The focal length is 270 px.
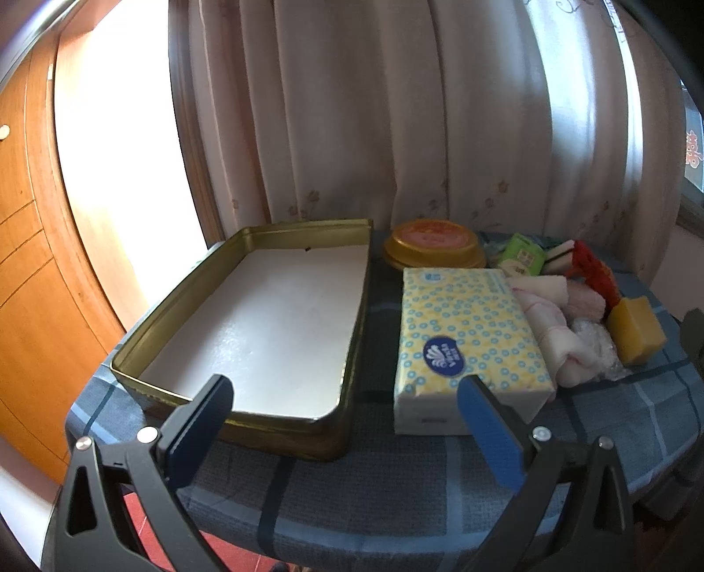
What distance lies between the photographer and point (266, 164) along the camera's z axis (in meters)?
0.375

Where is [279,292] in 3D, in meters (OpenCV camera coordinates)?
(-0.075, -0.006, 0.296)

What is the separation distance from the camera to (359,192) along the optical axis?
40.8 cm

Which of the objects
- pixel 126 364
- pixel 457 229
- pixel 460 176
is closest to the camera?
pixel 126 364

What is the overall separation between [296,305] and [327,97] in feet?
0.967

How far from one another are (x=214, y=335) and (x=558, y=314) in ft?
1.029

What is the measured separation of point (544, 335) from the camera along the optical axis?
161mm

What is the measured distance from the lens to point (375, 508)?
0.117 metres

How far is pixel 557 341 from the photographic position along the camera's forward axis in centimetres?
14.9

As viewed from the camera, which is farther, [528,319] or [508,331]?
[528,319]

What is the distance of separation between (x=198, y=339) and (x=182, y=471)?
0.207 metres

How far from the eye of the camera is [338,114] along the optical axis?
12.81 inches

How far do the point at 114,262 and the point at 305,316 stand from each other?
1158mm

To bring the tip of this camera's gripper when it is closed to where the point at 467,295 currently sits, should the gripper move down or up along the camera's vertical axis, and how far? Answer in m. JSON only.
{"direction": "up", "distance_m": 0.037}

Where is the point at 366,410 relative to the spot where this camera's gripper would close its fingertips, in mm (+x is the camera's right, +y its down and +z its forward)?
(14, 41, 42)

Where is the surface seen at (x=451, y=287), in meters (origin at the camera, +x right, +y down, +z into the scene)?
(0.078, -0.008, 0.190)

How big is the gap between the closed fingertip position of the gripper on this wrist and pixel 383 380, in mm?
71

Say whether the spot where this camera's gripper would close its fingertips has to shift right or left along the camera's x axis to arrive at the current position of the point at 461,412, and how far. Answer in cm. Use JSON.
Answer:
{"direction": "right", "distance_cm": 4.8}

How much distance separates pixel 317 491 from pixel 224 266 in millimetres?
291

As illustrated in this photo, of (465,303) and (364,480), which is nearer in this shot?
(364,480)

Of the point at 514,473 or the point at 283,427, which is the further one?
the point at 283,427

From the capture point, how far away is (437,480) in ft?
0.412

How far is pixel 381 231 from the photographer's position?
1.380 feet

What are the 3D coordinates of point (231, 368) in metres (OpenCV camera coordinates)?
(-0.096, 0.058, 0.207)

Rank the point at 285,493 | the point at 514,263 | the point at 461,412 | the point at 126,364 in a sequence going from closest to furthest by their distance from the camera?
the point at 461,412
the point at 285,493
the point at 126,364
the point at 514,263

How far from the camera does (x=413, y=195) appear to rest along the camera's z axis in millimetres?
387

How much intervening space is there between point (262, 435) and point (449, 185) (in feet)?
1.348
